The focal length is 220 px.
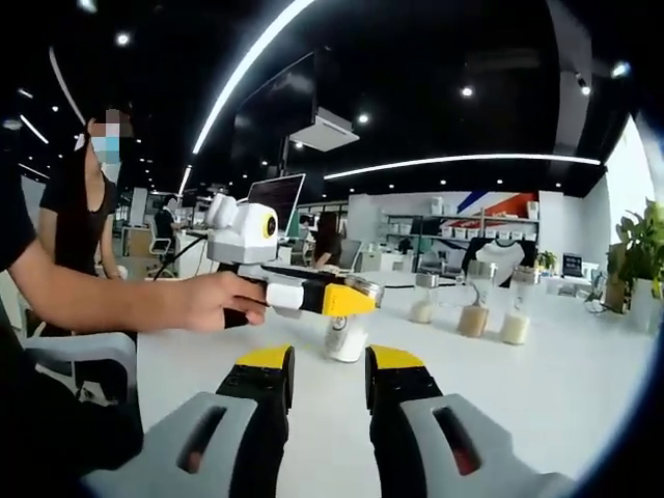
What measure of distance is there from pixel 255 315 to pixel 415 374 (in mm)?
189

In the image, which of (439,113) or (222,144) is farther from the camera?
(222,144)

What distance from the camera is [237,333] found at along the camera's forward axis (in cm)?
24.6

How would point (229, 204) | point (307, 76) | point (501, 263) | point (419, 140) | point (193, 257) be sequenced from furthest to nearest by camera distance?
point (419, 140) → point (193, 257) → point (501, 263) → point (307, 76) → point (229, 204)

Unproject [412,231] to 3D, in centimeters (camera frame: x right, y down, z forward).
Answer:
(155.0, -31.8, 387.5)

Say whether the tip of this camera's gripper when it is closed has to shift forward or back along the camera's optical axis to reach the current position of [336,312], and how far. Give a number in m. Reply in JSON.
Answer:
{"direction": "forward", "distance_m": 0.056}

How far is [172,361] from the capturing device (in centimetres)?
14.9

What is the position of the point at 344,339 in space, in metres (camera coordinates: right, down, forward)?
(0.016, 0.093, 0.212)

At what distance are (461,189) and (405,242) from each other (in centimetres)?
202.1

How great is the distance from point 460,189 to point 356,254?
13.117 ft

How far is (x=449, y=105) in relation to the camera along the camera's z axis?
7.197 ft

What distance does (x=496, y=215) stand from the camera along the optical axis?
3.755 metres

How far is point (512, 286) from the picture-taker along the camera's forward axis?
0.817 ft

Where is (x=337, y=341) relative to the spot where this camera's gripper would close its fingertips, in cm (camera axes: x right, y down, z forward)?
(-0.2, 4.2, 8.8)

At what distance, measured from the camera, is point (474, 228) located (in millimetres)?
4135

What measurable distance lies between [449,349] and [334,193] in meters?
5.966

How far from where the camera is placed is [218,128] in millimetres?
3342

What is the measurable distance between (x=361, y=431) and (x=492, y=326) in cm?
35.5

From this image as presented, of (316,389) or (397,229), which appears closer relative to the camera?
(316,389)

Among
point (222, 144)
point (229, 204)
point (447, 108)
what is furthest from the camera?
point (222, 144)

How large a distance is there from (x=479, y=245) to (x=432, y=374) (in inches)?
45.67

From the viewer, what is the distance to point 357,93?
2454mm

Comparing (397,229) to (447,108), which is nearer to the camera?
(447,108)

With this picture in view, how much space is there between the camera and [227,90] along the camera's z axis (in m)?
1.877

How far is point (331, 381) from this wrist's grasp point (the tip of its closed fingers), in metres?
0.083

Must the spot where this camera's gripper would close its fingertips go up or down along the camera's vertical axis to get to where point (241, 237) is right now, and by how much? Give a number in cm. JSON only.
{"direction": "up", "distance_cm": 6.7}

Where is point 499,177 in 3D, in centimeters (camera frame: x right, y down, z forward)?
(389.2, -162.2, 369.7)
